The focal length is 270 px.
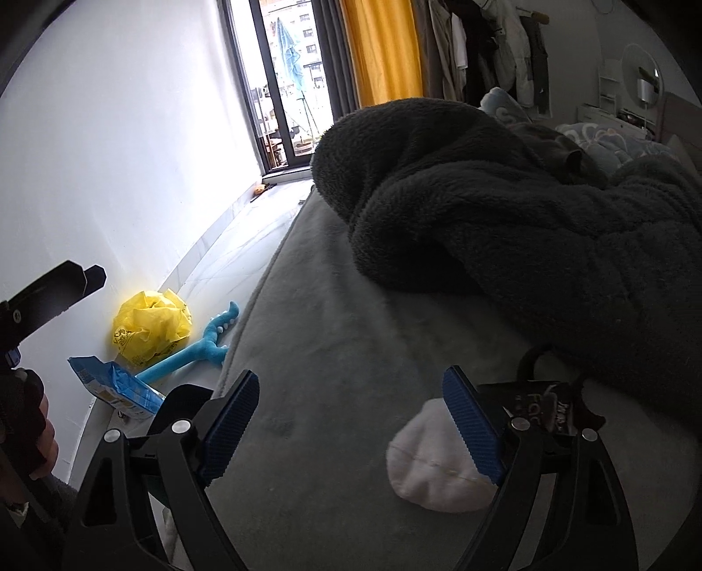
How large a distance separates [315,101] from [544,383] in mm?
2279

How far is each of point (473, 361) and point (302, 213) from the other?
15.05 inches

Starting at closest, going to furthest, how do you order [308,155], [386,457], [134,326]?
[386,457] < [134,326] < [308,155]

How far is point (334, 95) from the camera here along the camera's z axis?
1361mm

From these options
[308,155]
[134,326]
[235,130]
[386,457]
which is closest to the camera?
[386,457]

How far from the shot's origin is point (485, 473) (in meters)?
0.063

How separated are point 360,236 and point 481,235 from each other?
0.104 m

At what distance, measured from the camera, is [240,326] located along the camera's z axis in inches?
10.63

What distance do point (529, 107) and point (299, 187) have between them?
176.5 centimetres

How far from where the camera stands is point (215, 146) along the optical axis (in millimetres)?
1382

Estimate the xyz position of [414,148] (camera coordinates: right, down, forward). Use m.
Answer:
(0.059, -0.138, 0.219)

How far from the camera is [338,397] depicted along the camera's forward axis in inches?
7.06

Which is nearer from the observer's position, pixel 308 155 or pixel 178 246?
pixel 178 246

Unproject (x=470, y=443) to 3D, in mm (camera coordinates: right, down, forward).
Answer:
(42, 52, 79)

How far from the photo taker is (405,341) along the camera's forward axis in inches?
8.29

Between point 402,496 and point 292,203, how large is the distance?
170.4 centimetres

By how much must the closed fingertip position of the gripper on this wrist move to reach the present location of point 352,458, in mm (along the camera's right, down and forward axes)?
(0, 63, 15)

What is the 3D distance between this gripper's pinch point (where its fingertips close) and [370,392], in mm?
60

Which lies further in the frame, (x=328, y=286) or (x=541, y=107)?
(x=541, y=107)

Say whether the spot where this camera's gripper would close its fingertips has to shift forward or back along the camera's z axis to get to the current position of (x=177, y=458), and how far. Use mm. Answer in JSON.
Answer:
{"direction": "back", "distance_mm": 77}

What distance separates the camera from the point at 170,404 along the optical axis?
377 millimetres

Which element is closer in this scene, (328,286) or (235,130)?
(328,286)

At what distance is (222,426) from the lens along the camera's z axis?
0.075 m

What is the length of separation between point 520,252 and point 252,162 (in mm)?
2184

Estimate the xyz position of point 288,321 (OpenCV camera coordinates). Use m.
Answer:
(-0.058, 0.023, 0.247)

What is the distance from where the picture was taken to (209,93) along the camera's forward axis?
1207mm

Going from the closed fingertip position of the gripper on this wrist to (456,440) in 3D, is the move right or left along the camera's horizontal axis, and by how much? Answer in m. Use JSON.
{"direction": "right", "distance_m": 0.050}
